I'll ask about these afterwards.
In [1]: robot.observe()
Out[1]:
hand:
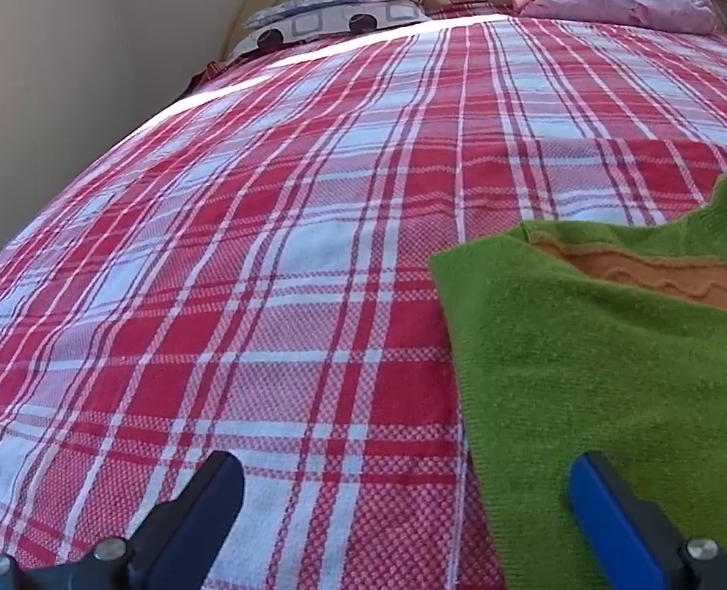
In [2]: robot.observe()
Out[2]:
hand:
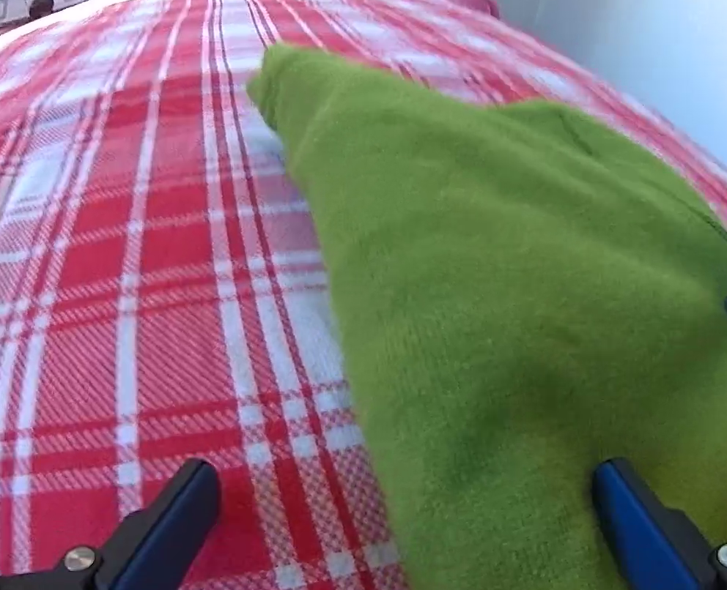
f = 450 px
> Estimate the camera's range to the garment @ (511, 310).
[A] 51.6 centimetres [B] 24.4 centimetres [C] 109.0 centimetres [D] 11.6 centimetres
D
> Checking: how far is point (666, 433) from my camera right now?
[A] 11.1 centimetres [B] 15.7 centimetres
A
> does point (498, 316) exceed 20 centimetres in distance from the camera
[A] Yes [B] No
B
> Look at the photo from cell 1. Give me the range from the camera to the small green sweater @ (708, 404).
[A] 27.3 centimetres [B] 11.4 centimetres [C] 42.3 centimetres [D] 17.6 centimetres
B
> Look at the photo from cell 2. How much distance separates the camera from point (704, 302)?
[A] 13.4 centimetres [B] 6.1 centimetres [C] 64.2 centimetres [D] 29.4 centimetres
A
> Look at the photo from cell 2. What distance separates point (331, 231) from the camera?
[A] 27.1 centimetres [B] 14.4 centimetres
B
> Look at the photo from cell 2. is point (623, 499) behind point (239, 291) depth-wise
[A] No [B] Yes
A
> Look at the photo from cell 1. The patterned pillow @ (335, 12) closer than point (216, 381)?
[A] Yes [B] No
B
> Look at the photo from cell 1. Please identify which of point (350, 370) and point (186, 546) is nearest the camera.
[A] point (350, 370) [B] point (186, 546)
B
